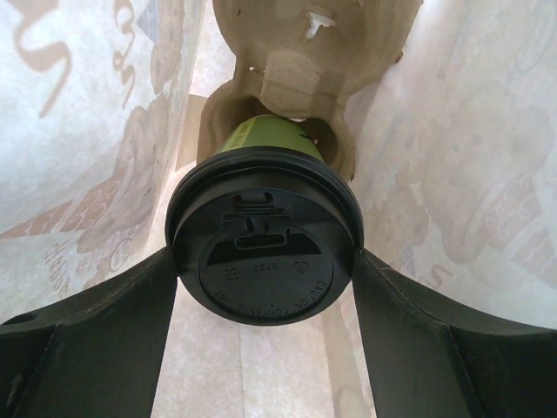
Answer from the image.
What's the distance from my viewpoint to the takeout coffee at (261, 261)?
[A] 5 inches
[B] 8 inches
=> [A]
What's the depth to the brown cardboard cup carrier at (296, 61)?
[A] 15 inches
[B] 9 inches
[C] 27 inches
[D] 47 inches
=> [B]
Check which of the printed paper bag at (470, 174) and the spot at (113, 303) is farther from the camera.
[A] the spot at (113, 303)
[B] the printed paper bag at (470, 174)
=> [B]
